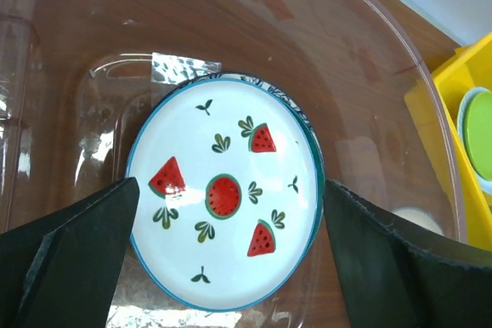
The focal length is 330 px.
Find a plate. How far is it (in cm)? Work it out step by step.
Location: (223, 164)
Edge pixels: (217, 77), (235, 309)
Size in pixels = √((235 − 217)² + (309 − 77)²) = 233 px
Real size ≈ 20.6 cm
Distance from the camera = focal length × real size ÷ size in pixels = 330 × 20.6 ÷ 233 = 29.2 cm
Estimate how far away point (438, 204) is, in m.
0.286
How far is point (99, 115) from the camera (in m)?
0.294
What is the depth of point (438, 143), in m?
0.281
